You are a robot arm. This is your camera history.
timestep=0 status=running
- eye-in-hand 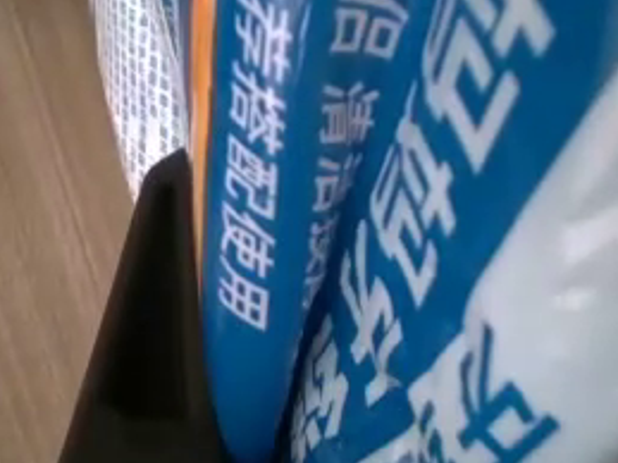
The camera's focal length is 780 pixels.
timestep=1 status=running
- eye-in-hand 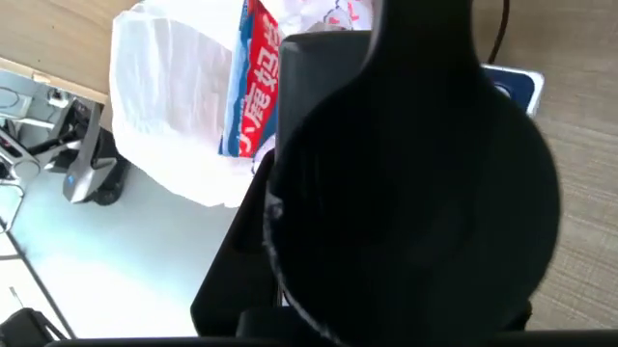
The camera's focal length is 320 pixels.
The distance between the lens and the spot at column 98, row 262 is one thousand seven hundred fifty-five millimetres.
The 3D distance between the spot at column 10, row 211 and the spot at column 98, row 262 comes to one thousand three hundred eight millimetres.
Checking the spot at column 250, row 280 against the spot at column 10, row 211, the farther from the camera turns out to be the spot at column 10, row 211.
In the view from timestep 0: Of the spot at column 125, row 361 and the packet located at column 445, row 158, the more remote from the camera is the spot at column 125, row 361.
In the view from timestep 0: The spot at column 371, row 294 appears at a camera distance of sixty-seven millimetres.
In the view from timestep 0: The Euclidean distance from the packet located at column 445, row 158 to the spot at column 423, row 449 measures twenty-four millimetres.
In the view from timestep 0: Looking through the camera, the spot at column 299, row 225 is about sixty-seven millimetres away.
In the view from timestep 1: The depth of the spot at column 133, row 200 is one thousand six hundred ninety-four millimetres.
